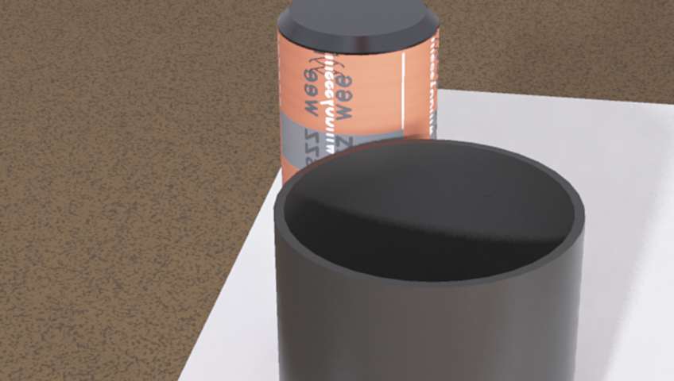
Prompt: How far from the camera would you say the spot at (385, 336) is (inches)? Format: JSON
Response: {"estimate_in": 17.3}

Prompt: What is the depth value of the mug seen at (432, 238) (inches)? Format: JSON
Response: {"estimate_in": 20.6}

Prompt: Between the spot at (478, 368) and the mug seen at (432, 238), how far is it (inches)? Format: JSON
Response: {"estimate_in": 3.4}

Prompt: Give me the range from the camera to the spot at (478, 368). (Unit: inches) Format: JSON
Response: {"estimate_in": 17.5}

